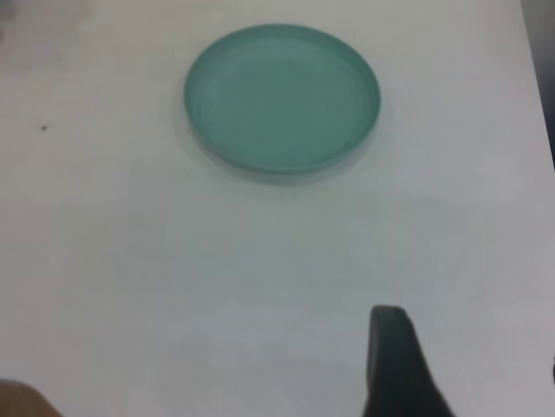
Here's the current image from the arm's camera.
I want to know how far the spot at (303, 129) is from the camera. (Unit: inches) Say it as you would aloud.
Twenty-one inches.
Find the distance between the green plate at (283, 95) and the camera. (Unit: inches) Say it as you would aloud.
Twenty-two inches.
